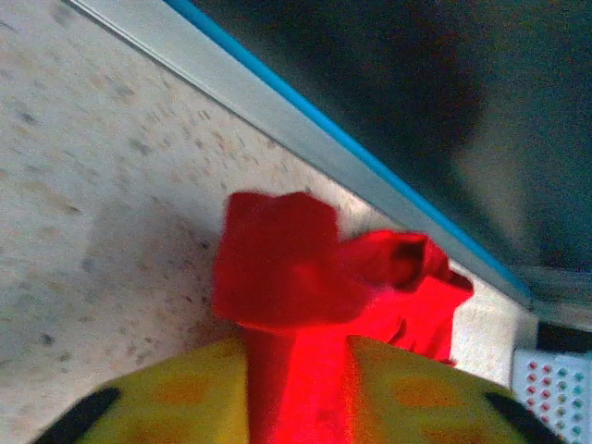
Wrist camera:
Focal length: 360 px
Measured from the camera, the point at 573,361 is 42.1 centimeters away.
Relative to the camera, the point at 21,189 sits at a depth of 8.5 centimeters.
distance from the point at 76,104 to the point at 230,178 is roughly 5.2 centimeters
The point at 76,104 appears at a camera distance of 9.3 centimeters.
